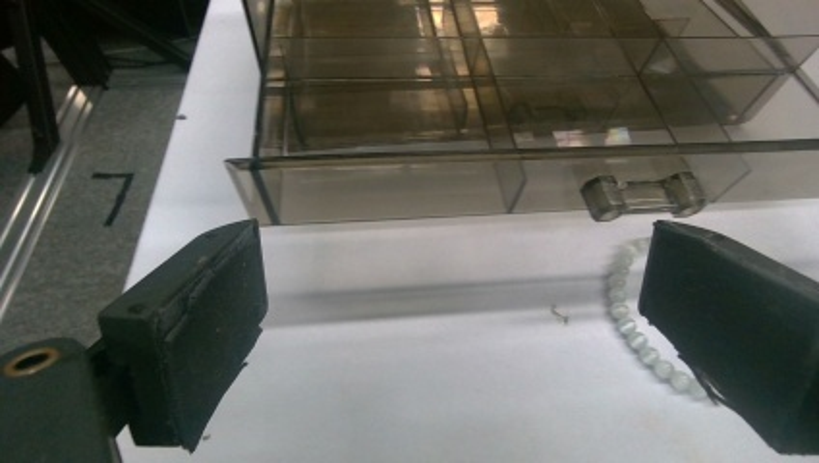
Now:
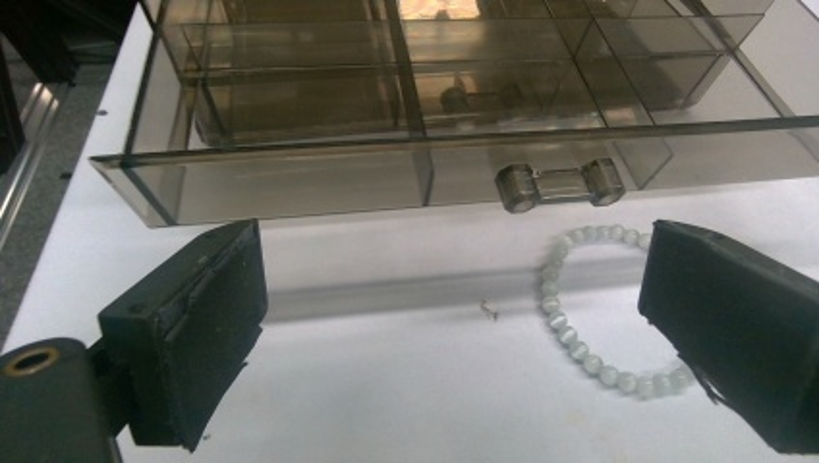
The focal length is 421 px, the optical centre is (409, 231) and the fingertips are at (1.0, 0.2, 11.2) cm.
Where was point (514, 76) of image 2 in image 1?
[577, 91]
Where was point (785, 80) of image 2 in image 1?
out of view
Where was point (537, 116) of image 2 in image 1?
[596, 129]
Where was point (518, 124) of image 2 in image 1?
[578, 136]
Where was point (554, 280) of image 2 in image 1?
[621, 287]
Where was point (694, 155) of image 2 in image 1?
[769, 171]
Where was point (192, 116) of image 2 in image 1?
[284, 123]
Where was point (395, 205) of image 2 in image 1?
[481, 211]
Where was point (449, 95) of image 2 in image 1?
[515, 108]
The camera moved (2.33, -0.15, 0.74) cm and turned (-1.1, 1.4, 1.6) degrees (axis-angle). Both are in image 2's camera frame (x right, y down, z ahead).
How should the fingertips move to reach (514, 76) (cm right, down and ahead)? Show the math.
Same point in image 1: (577, 91)
Lens distortion: small
Without the rotation = (577, 91) rotated by (1.1, -1.4, -1.6) degrees = (562, 79)
Disparity in x = 562 − 514 = 48 px
Pixels from centre = 562 − 409 = 153 px
Depth = (focal length × move right − pixels from centre × move ahead) ÷ disparity = (421 × 2.33 − 153 × 0.74) ÷ 48 = (980.93 − 113.22) ÷ 48 = 867.71 ÷ 48 = 18.1 cm
Right of the camera = (x − centre x) × depth ÷ focal length = (514 − 409) × 18.1 ÷ 421 = 4.5 cm
Down from the camera = (y − centre y) × depth ÷ focal length = (76 − 231) × 18.1 ÷ 421 = -6.7 cm
From the fingertips = (right, down, depth) − fingertips = (4.5, -6.7, 18.1) − (1.0, 0.2, 11.2) = (3.5, -6.9, 6.9) cm
Between the fingers? no
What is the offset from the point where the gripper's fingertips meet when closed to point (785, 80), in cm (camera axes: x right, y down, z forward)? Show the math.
Same point in image 1: out of view, so can't triangulate
Depth by eye ≈ 15.9 cm
Right of the camera = (x − centre x) × depth ÷ focal length = (785 − 409) × 15.9 ÷ 421 = 14.2 cm
Down from the camera = (y − centre y) × depth ÷ focal length = (80 − 231) × 15.9 ÷ 421 = -5.7 cm
From the fingertips = (right, down, depth) − fingertips = (14.2, -5.7, 15.9) − (1.0, 0.2, 11.2) = (13.2, -5.9, 4.7) cm
Between the fingers? no
